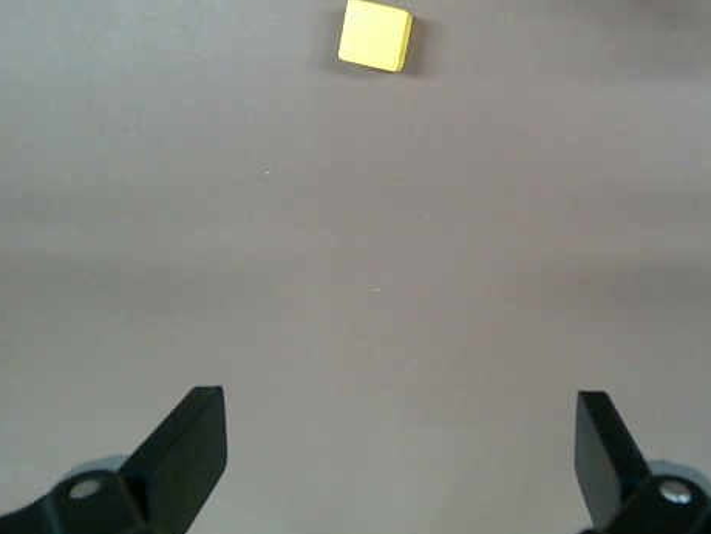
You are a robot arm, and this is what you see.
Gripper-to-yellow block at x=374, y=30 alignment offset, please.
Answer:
left by 4.4 centimeters, then up by 14.9 centimeters
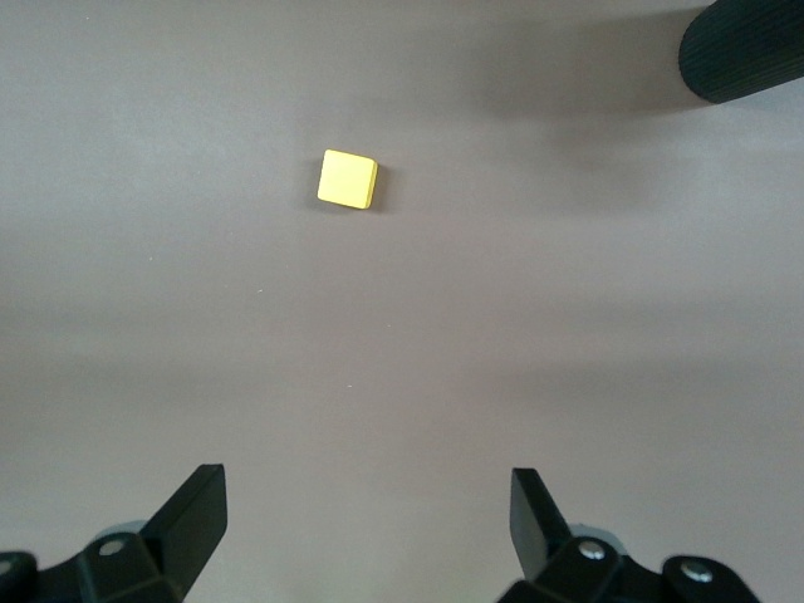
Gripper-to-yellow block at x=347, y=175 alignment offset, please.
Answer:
left by 4.4 centimeters, then up by 14.9 centimeters
